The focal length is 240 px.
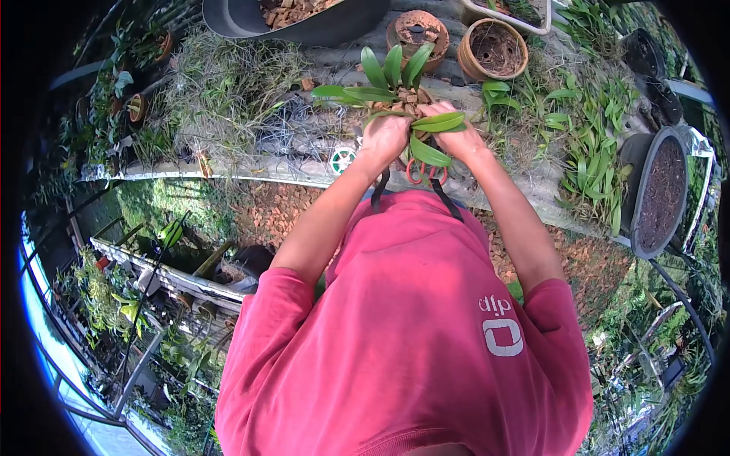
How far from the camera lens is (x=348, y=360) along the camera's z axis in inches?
7.07

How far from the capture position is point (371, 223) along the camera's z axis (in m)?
0.380

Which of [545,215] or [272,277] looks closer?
[272,277]

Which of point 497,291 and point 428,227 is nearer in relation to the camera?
point 497,291

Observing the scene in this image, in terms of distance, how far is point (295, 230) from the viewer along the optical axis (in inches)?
13.57

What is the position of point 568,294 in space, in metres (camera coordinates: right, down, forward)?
(0.279, 0.089, 0.250)

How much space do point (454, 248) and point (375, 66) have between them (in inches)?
12.87

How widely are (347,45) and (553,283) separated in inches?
29.44

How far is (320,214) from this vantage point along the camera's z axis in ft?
1.172

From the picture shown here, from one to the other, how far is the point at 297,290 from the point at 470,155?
0.362 m

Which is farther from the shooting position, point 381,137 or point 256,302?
point 381,137

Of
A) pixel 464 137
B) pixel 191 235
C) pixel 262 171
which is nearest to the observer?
pixel 464 137

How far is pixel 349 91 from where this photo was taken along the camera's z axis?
0.336 meters

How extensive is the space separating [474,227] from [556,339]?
1.112 ft

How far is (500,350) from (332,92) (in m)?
0.427

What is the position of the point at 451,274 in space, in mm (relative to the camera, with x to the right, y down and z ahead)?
(87, 49, 266)

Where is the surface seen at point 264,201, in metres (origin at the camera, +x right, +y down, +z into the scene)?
(-0.746, -0.212, 1.395)

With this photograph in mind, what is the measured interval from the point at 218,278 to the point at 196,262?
0.585m

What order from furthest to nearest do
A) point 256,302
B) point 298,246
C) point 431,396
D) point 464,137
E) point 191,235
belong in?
1. point 191,235
2. point 464,137
3. point 298,246
4. point 256,302
5. point 431,396

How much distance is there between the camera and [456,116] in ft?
1.120

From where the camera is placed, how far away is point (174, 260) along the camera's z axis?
148.6 cm

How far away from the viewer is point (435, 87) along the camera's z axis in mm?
542

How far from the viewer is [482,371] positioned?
0.544ft
